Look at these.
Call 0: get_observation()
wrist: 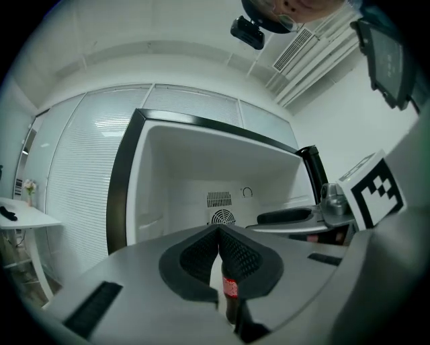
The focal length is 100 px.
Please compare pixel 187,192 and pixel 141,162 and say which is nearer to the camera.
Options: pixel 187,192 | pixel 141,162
pixel 141,162
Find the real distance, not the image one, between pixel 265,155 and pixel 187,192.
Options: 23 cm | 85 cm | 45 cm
23 cm
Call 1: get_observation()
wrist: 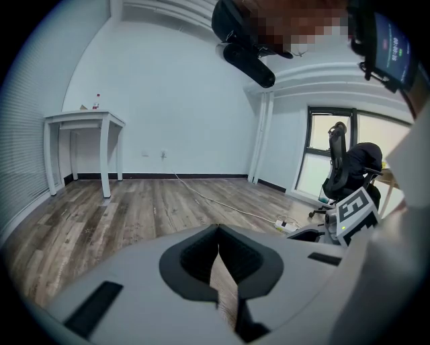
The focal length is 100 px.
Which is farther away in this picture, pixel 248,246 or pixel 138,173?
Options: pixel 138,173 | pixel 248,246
pixel 138,173
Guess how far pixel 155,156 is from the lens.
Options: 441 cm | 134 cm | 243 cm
134 cm
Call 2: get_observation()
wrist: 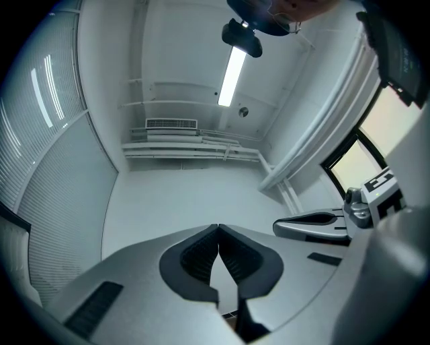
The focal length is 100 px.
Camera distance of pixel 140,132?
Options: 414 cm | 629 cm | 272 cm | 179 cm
179 cm
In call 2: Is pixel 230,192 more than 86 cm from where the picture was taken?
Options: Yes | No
Yes
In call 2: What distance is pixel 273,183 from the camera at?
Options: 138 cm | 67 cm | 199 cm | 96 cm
199 cm
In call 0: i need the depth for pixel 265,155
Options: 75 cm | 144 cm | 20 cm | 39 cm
20 cm
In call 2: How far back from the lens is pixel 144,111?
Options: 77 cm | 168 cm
168 cm
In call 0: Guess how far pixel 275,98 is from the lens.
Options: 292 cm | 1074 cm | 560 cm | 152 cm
152 cm
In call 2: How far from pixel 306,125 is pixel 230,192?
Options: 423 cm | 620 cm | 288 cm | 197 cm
197 cm
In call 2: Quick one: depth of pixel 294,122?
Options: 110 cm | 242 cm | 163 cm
163 cm
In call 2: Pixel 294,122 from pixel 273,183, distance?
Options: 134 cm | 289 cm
134 cm
